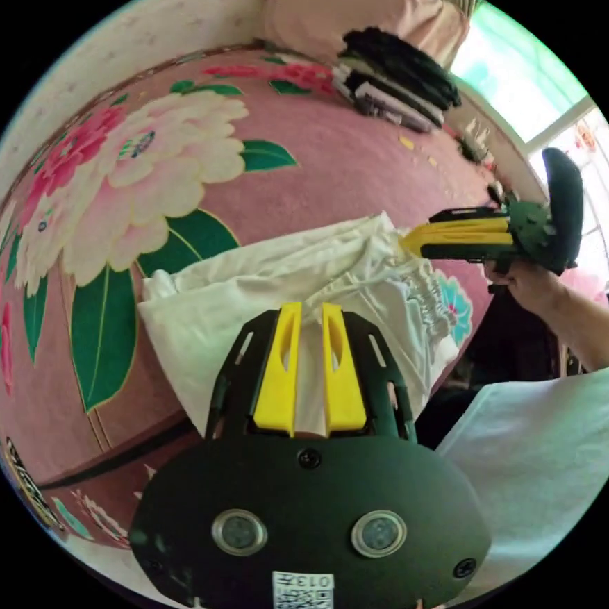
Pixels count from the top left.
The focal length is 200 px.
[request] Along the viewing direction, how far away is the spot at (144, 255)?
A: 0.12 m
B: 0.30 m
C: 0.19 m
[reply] C
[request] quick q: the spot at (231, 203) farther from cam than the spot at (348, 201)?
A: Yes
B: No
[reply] B
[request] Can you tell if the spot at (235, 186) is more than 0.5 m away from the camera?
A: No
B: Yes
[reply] A
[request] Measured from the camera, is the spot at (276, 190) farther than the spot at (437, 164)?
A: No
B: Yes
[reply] A
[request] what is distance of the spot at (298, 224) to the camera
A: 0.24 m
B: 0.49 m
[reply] A
